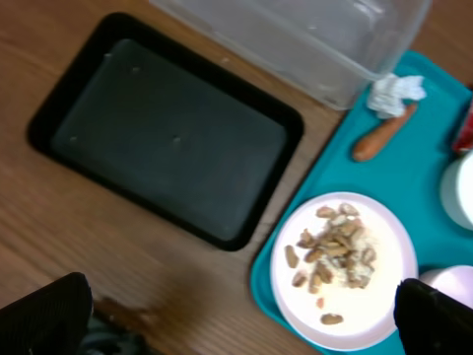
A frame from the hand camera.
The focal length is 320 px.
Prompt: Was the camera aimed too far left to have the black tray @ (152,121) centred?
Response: no

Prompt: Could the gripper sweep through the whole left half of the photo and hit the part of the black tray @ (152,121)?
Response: yes

